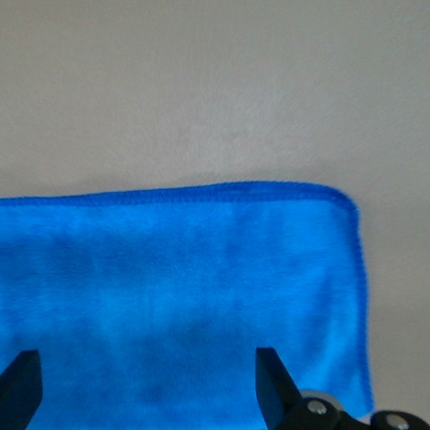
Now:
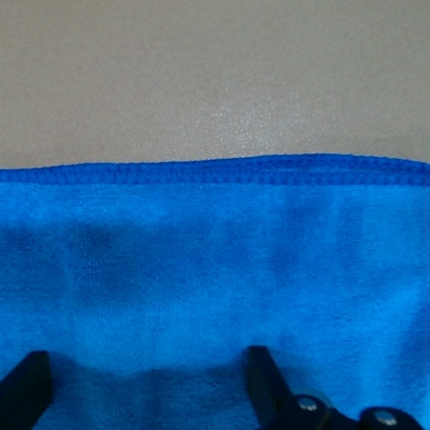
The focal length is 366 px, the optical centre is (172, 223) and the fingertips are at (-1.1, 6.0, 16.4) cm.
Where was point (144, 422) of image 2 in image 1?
[146, 356]
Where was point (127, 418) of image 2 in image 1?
[135, 353]
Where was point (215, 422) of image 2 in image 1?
[193, 356]
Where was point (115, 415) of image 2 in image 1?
[127, 350]
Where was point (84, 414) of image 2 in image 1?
[107, 352]
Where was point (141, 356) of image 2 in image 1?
[143, 314]
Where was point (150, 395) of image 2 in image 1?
[149, 339]
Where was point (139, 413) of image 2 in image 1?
[143, 350]
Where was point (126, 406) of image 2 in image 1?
[134, 346]
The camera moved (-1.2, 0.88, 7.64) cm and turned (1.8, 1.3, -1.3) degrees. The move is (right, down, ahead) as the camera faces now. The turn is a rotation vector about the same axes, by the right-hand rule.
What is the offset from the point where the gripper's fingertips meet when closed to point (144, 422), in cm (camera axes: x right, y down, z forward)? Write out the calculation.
Same point in image 1: (146, 356)
Lens distortion: small
Without the rotation = (146, 356) rotated by (-1.8, -1.3, 1.3) degrees = (134, 369)
Disparity in y = 369 - 422 = -53 px
Pixels from centre = 369 - 223 = 146 px
Depth = (focal length · move down - pixels from centre · move ahead) / disparity = (366 · 0.88 - 146 · 7.64) / (-53) = (322.08 - 1115.44) / (-53) = -793.36 / (-53) = 15.0 cm
Right of the camera = (x - centre x) · depth / focal length = (144 - 172) · 15.0 / 366 = -1.1 cm
Down from the camera = (y - centre y) · depth / focal length = (422 - 223) · 15.0 / 366 = 8.2 cm
From the fingertips = (right, down, depth) - fingertips = (-1.1, 8.2, 15.0) - (-1.1, 6.0, 16.4) = (0.0, 2.2, -1.4) cm
Between the fingers? no
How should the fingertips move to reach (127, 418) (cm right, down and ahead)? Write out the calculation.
Same point in image 1: (135, 353)
Lens distortion: small
Without the rotation = (135, 353) rotated by (-1.8, -1.3, 1.3) degrees = (123, 365)
Disparity in y = 365 - 418 = -53 px
Pixels from centre = 365 - 223 = 142 px
Depth = (focal length · move down - pixels from centre · move ahead) / disparity = (366 · 0.88 - 142 · 7.64) / (-53) = (322.08 - 1084.88) / (-53) = -762.8 / (-53) = 14.4 cm
Right of the camera = (x - centre x) · depth / focal length = (127 - 172) · 14.4 / 366 = -1.8 cm
Down from the camera = (y - centre y) · depth / focal length = (418 - 223) · 14.4 / 366 = 7.7 cm
From the fingertips = (right, down, depth) - fingertips = (-1.8, 7.7, 14.4) - (-1.1, 6.0, 16.4) = (-0.7, 1.7, -2.0) cm
Between the fingers? maybe
